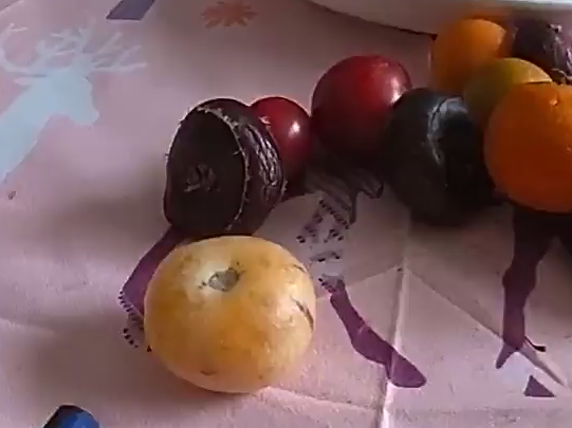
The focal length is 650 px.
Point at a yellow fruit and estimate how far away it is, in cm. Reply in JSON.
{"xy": [226, 311], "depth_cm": 14.8}
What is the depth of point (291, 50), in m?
0.302
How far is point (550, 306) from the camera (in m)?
0.190
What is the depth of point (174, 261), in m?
0.159
